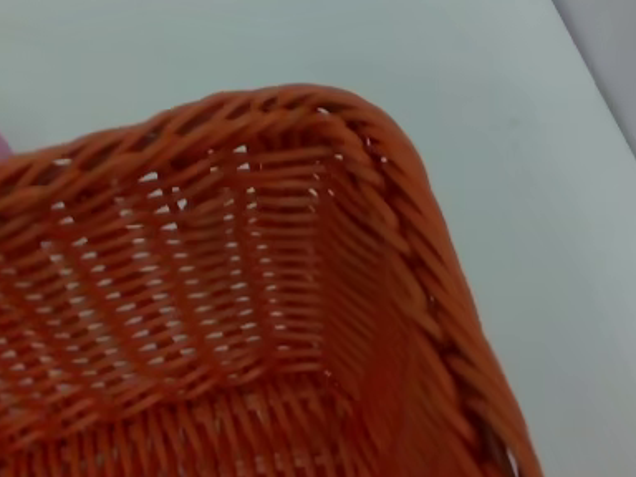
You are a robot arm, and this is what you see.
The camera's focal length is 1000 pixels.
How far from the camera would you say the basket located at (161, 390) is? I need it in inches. 14 inches
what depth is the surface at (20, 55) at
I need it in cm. 44 centimetres
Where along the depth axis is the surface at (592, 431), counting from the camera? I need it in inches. 14 inches
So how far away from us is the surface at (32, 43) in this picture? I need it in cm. 45 centimetres
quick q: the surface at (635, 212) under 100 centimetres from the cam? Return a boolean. true
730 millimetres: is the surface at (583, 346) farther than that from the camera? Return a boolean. false
